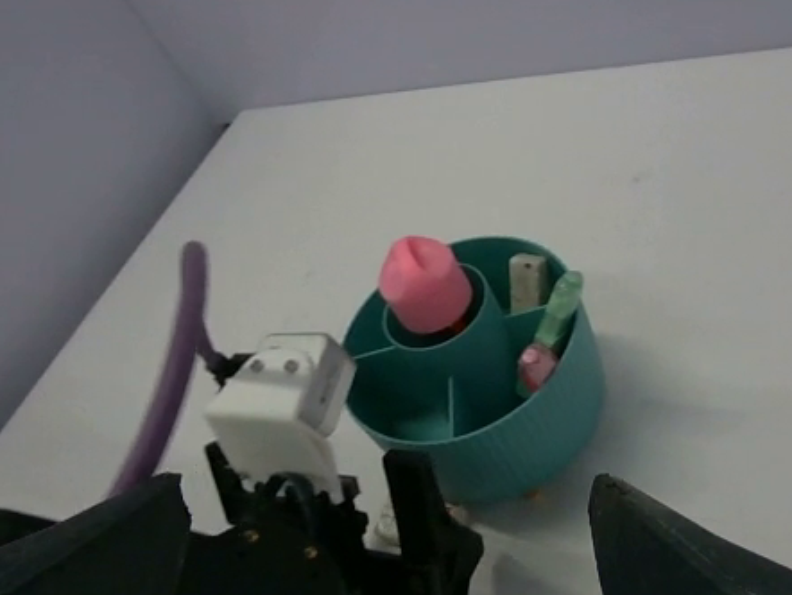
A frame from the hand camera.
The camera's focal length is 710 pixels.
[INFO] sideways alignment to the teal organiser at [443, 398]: right 22 mm
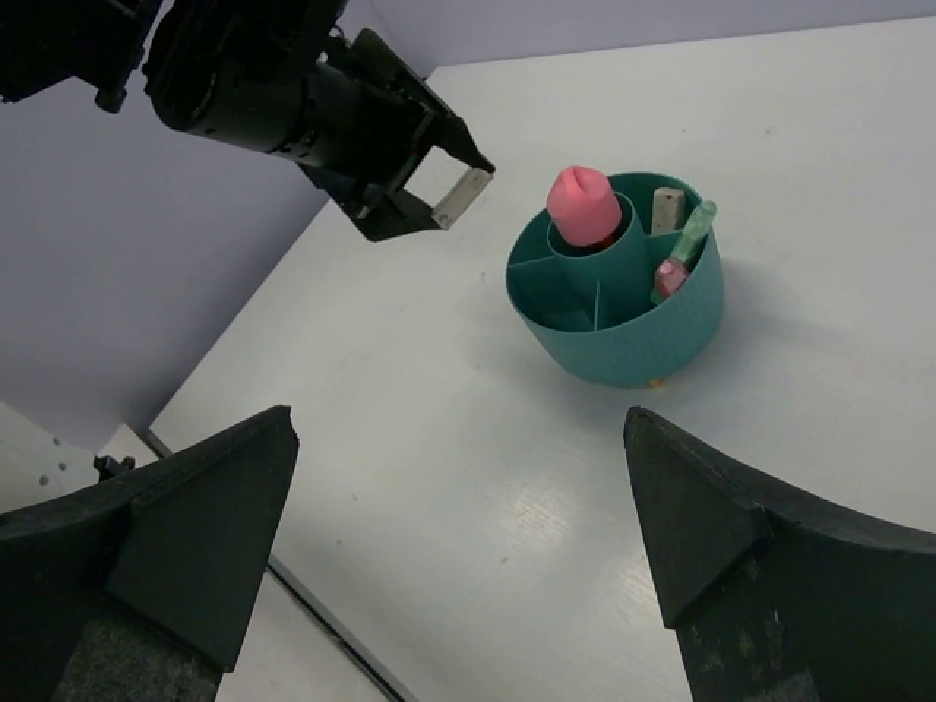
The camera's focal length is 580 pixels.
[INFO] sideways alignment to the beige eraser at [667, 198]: right 136 mm
